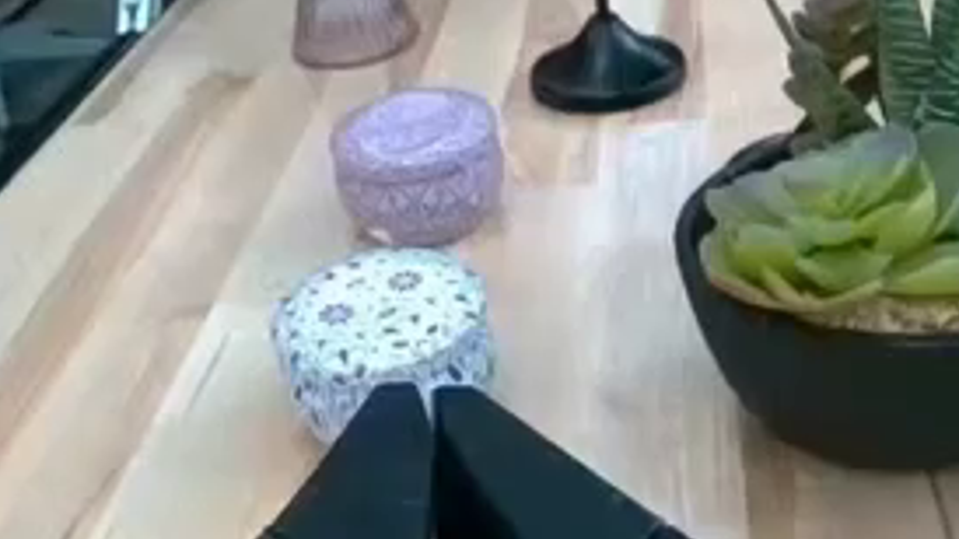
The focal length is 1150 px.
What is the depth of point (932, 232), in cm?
25.0
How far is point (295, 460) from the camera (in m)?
0.335
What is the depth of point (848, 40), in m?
0.287
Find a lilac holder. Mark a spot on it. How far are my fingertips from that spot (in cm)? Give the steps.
Where the fingertips would meet: at (452, 450), depth: about 10.9 cm
Lilac holder: at (421, 138), depth: about 40.5 cm
Ahead = object depth - fingertip depth = 40.5 - 10.9 = 29.6 cm
Right of the fingertips: about 1.8 cm
Down from the fingertips: about -6.0 cm
Distance = sqrt(ahead^2 + right^2 + down^2) = sqrt(29.6^2 + 1.8^2 + (-6.0)^2) = 30.3 cm
